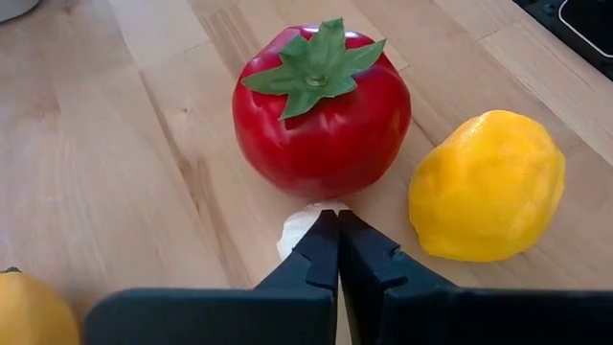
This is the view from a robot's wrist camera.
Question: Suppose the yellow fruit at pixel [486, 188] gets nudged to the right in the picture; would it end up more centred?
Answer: No.

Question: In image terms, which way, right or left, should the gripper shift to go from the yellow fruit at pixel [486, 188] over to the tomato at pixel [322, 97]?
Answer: Left.

